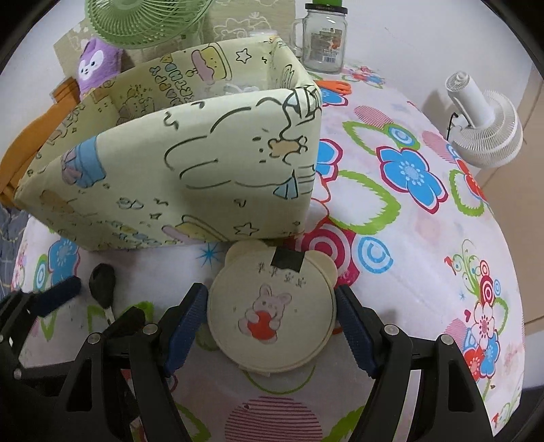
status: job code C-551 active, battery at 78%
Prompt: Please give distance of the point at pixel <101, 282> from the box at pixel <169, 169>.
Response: roughly 5in

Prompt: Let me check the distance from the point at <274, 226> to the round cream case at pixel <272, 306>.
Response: They're about 2in apart.

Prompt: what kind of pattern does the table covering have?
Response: it has a colourful print of flowers and leaves on a pale background.

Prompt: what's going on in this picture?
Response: black gripper fingers are around a round cream case with a pink animal on it, on a flowery tablecloth beside an open patterned box, with a jar and fans in the background.

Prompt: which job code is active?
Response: C-551

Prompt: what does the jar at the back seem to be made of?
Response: it looks like clear glass or plastic.

